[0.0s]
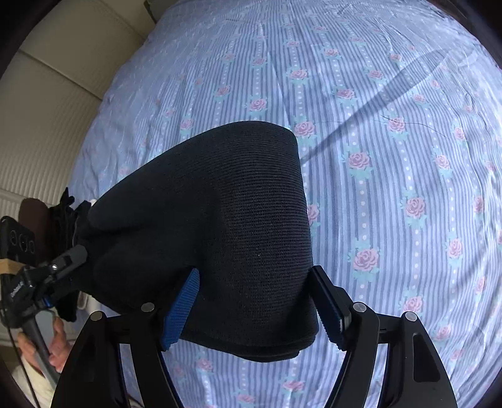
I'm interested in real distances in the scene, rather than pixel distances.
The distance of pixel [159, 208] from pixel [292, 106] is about 16.5 cm.
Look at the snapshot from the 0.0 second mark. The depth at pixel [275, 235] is 9.9 cm.
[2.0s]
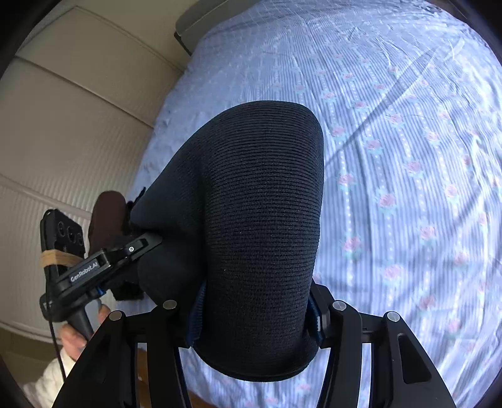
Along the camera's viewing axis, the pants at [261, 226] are 7.4 cm out.
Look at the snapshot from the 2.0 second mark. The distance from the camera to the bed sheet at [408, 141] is 18.9 cm.
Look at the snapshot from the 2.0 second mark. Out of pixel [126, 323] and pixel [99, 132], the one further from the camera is pixel [99, 132].
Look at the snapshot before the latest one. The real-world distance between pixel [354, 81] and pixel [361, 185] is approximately 12.9 cm.
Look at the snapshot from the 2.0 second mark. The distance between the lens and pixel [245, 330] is 7.2 cm.
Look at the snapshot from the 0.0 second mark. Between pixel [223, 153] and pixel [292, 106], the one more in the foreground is pixel [223, 153].
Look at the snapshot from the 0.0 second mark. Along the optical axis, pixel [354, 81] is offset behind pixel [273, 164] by 5.6 cm.
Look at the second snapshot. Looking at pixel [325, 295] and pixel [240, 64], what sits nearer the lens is pixel [325, 295].
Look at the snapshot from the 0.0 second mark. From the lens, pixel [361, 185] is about 14.6 cm away.
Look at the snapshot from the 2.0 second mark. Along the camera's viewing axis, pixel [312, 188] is 7.8 cm out.
